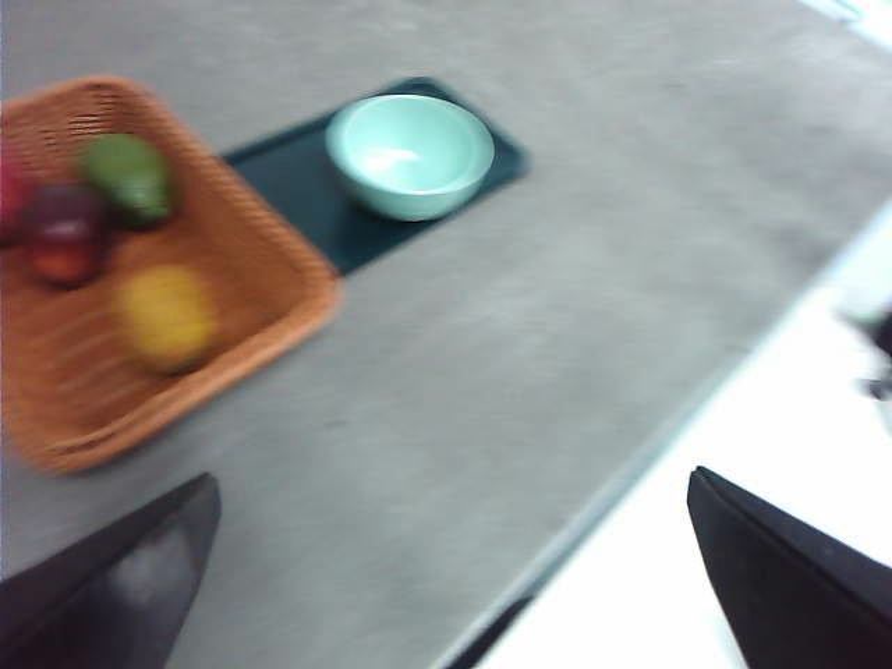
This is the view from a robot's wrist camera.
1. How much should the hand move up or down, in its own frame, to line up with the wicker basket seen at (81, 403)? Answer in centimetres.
The TCP, moving up or down in the gripper frame to center on the wicker basket seen at (81, 403), needs to go 10.5 centimetres down.
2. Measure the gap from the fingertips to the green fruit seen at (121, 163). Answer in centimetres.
The fingertips are 42.0 centimetres from the green fruit seen at (121, 163).
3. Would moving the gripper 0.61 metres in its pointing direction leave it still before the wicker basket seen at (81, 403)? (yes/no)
no
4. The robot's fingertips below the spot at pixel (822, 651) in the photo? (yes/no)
No.
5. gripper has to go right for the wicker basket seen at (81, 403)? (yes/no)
no
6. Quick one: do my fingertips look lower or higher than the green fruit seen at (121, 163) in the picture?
The fingertips are lower in the picture.
